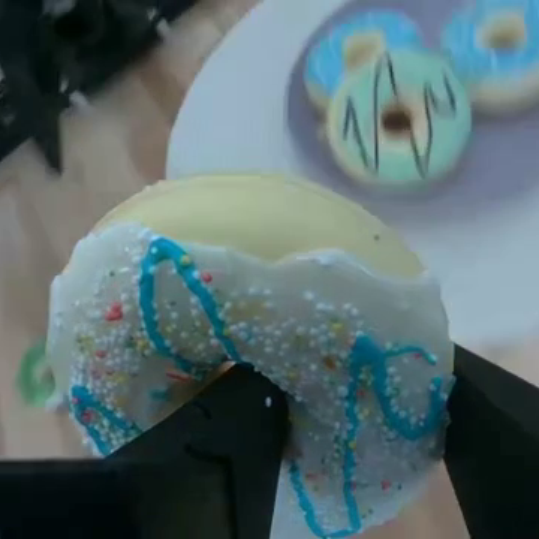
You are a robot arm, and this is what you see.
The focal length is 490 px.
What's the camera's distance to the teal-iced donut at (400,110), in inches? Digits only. 11.1
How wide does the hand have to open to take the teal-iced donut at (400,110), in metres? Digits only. 0.086
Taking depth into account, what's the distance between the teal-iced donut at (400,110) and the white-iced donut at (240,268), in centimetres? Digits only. 23.5
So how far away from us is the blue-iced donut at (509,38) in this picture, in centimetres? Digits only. 28.8
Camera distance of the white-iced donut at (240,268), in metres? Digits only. 0.077
